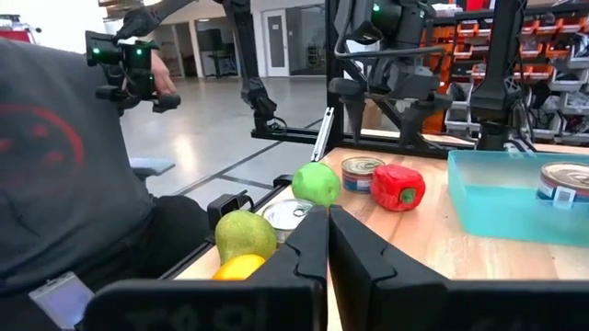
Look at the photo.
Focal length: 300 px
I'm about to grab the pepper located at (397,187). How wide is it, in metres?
about 0.087 m
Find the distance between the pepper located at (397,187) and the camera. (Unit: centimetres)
about 47.2 cm
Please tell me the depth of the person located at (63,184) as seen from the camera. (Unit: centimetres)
about 50.7 cm
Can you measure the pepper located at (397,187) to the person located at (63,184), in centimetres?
about 56.0 cm
